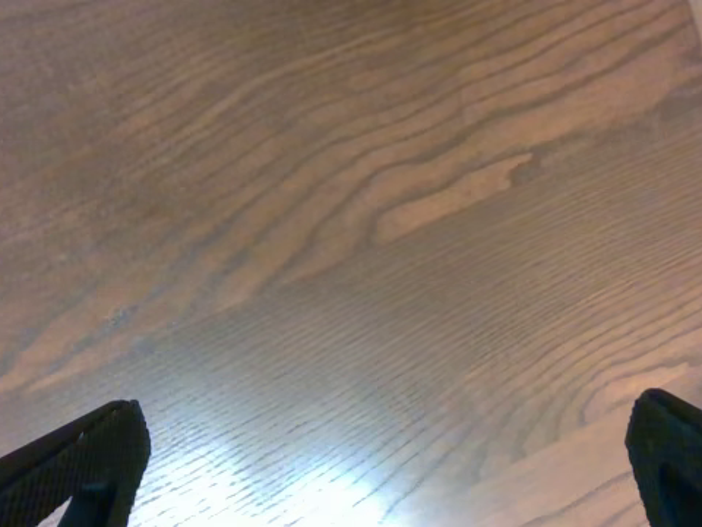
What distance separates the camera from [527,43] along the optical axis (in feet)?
1.016

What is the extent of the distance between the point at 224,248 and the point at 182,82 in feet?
0.329

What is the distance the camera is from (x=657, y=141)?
326 millimetres

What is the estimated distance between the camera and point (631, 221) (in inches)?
12.88

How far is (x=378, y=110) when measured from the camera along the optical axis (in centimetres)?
29.9

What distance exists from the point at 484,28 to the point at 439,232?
13.7cm

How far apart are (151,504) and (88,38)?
278 millimetres

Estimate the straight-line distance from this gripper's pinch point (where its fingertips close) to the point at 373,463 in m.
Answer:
0.239

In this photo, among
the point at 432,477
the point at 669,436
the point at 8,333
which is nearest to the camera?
the point at 669,436

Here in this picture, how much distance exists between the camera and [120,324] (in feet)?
0.941

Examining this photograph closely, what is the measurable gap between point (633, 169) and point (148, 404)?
35.8 centimetres

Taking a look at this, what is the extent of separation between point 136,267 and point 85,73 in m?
0.114

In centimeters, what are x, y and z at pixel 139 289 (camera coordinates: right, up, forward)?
(-12.5, -1.5, 28.7)

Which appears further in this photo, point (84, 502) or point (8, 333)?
point (8, 333)

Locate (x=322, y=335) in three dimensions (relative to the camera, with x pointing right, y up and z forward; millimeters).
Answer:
(-18, -46, 303)

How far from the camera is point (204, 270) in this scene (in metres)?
0.291

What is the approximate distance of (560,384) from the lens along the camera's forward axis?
12.88 inches

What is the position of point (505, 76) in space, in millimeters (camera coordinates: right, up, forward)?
(103, 124, 309)

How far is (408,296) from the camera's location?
12.16 inches

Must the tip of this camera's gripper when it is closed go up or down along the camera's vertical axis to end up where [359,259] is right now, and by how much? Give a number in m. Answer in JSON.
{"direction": "up", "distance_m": 0.037}

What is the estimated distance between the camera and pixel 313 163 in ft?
0.971

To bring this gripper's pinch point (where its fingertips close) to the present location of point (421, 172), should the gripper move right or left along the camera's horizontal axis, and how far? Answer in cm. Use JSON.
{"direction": "right", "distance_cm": 4.2}

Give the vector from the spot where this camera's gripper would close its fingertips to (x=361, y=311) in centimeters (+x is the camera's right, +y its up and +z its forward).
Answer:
(0.3, 0.4, 21.1)

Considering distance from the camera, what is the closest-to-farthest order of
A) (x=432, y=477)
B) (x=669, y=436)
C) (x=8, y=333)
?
(x=669, y=436) → (x=8, y=333) → (x=432, y=477)

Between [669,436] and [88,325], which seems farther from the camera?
[88,325]

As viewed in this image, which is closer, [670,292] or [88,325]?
[88,325]

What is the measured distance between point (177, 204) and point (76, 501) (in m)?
0.222
